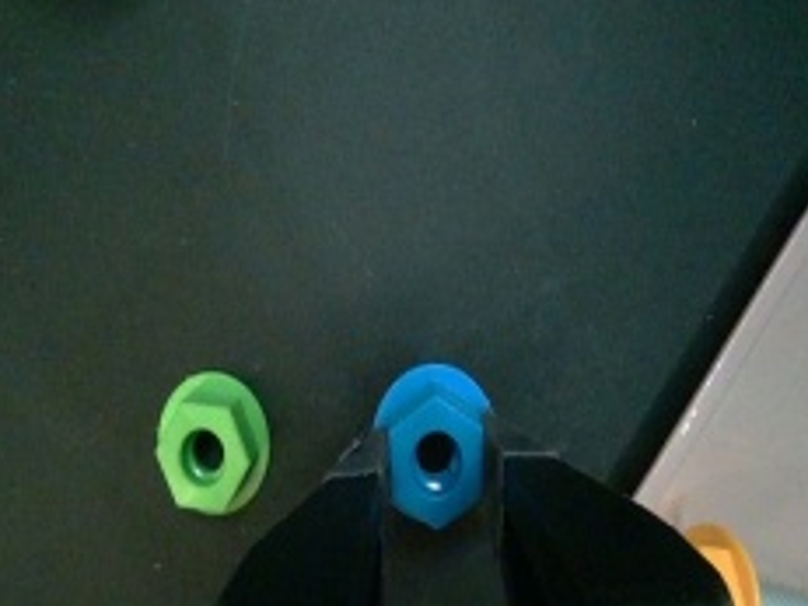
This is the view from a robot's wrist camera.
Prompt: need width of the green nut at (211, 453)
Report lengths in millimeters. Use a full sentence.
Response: The width of the green nut at (211, 453) is 31 millimeters.

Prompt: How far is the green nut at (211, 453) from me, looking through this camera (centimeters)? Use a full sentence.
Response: The camera is separated from the green nut at (211, 453) by 17.0 centimeters.

